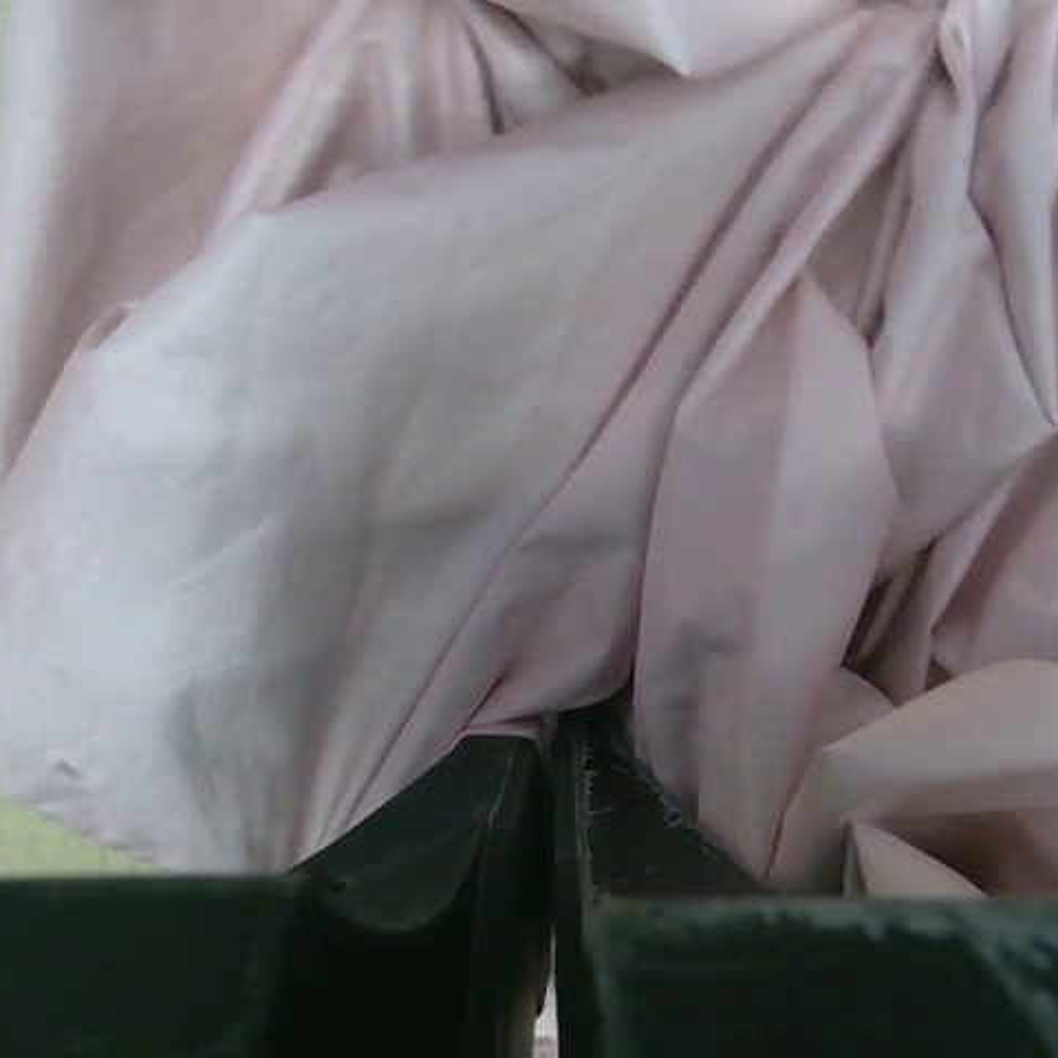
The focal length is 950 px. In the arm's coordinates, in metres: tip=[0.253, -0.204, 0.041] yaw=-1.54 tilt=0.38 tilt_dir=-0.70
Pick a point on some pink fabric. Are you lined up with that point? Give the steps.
Pink fabric: pixel (882, 369)
Spot straight below the gripper: (519, 576)
Gap right in the image ≈ 0.039 m
Gap up in the image ≈ 0.055 m
Image right, in the arm's axes = (cos(yaw), sin(yaw)) = (cos(-1.54), sin(-1.54)) = (0.031, -1.000)
Image up, in the arm's axes = (-sin(yaw), cos(yaw)) = (1.000, 0.031)
Move = gap right * image right + gap up * image up = 0.039 * (0.031, -1.000) + 0.055 * (1.000, 0.031) = (0.056, -0.037) m
Goal = tip + move = (0.253, -0.204) + (0.056, -0.037) = (0.309, -0.241) m
Distance to move = sqrt(0.056^2 + (-0.037)^2) = 0.067 m
Lined up (within 0.02 m)? 0.067 >= 0.02, so no
